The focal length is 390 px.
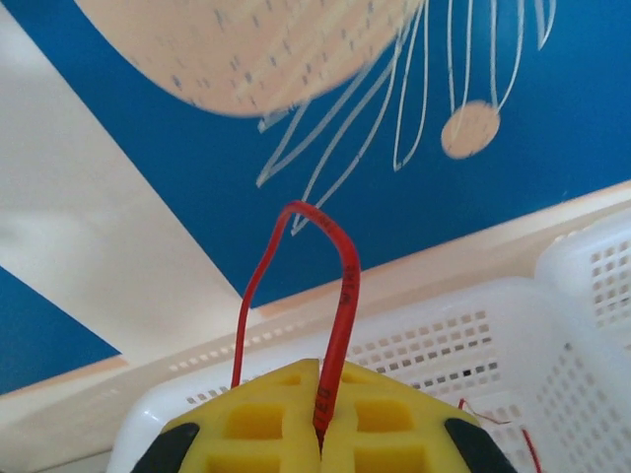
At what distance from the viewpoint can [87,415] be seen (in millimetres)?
389

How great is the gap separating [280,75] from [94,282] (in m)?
0.197

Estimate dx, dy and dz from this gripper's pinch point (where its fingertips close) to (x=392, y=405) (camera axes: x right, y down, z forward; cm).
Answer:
(1.2, -0.4, -2.3)

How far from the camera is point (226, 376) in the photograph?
0.309 metres

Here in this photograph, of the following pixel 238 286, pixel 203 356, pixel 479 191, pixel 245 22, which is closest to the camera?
pixel 245 22

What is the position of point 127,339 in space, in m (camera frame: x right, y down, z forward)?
(-0.157, 0.086, 0.320)

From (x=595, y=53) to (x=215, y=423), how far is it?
258 mm

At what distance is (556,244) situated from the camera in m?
0.284

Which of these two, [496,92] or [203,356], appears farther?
[203,356]

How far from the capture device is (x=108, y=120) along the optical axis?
200mm

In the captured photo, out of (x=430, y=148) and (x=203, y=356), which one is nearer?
(x=430, y=148)

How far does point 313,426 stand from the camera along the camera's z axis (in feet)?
0.206

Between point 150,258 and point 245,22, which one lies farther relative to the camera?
point 150,258

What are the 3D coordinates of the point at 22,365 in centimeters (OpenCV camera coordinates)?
(-24.9, 10.9, 32.4)

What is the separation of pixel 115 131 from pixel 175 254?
0.093m

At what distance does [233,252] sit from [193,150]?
8.2 centimetres

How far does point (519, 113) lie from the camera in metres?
0.228

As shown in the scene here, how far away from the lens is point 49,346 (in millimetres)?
314

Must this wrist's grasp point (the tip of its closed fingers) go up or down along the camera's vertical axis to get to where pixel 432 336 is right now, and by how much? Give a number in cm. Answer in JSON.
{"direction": "down", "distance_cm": 4.0}

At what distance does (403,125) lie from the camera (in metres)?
0.224

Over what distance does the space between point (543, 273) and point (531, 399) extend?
102 millimetres

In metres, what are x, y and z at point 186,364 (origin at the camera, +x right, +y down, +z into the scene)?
(-0.117, 0.116, 0.349)

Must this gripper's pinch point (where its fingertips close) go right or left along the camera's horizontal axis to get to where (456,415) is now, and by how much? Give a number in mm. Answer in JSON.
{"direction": "right", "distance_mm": 22}

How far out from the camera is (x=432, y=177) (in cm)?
25.1

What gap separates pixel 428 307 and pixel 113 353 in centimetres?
26.3

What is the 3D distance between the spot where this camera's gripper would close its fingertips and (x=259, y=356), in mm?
226

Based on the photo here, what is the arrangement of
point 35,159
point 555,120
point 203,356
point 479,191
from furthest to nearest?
point 203,356 → point 479,191 → point 555,120 → point 35,159
